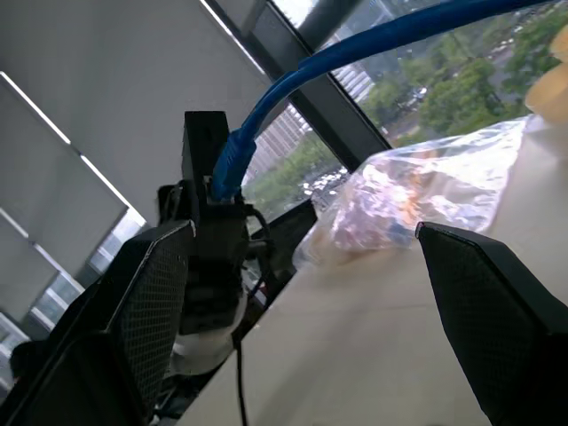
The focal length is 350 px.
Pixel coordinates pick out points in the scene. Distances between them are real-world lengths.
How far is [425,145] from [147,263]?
53.9 centimetres

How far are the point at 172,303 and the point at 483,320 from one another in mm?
67

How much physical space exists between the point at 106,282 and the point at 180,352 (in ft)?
0.798

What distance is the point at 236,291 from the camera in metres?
0.241

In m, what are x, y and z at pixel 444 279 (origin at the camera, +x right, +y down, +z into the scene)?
(0.042, 0.017, 0.088)

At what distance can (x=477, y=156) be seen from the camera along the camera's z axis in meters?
0.450

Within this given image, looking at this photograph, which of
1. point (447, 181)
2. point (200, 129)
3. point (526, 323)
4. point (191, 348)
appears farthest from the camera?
point (447, 181)

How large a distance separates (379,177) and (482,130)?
6.15 inches

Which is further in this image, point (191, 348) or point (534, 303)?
point (191, 348)

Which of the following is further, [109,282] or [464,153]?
[464,153]

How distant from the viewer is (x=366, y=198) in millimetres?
543

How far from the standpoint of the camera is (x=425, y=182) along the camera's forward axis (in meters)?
0.482

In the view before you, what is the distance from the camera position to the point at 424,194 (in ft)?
1.535

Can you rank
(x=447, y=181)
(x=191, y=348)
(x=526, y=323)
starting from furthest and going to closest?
(x=447, y=181) → (x=191, y=348) → (x=526, y=323)

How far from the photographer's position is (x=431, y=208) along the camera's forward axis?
1.452 ft

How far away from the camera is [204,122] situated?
7.58 inches

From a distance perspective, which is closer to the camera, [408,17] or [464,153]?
[408,17]

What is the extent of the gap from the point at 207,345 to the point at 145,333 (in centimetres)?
22.9

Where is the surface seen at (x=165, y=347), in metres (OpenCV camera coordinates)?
(-0.024, 0.029, 0.075)

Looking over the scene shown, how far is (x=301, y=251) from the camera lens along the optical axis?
626 millimetres

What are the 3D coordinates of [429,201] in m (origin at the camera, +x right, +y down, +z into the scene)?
(0.196, -0.015, 0.455)

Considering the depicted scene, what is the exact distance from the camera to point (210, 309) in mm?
236

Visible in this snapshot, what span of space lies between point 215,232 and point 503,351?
12.4 centimetres
